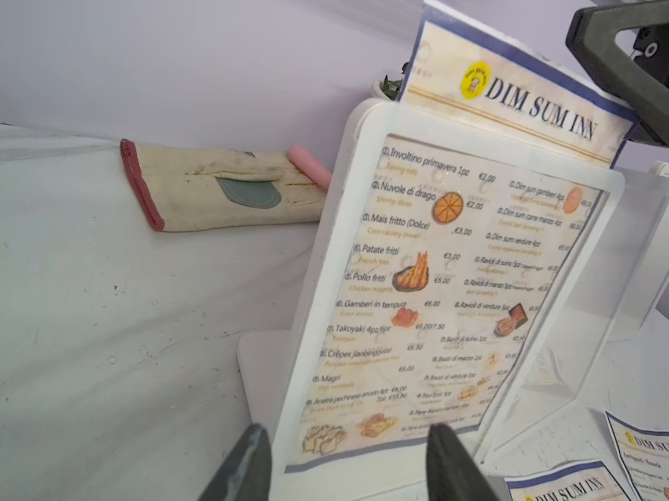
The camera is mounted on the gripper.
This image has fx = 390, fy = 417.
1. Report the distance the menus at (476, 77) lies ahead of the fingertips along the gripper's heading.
9.2 cm.
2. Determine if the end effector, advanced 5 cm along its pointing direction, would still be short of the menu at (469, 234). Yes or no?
Yes.
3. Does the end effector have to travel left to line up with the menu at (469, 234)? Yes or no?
No.
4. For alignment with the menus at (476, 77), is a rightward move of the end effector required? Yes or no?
Yes.
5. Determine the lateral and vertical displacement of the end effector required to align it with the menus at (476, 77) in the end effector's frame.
Right 4.6 cm, up 6.8 cm.
